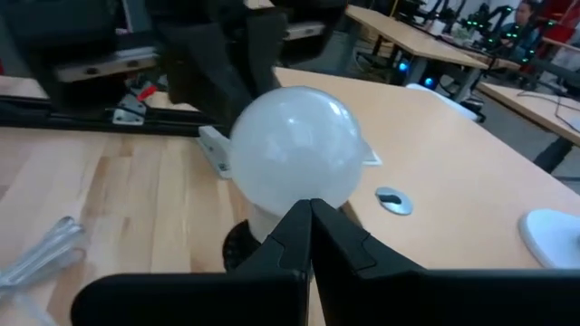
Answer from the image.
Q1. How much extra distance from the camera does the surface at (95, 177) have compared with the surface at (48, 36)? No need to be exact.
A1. Depth difference is 0.31m.

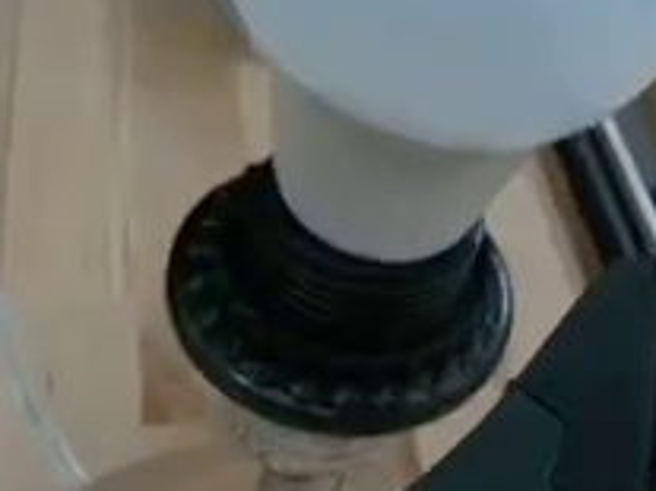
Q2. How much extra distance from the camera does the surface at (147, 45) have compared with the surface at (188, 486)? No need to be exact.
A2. Depth difference is 0.13m.

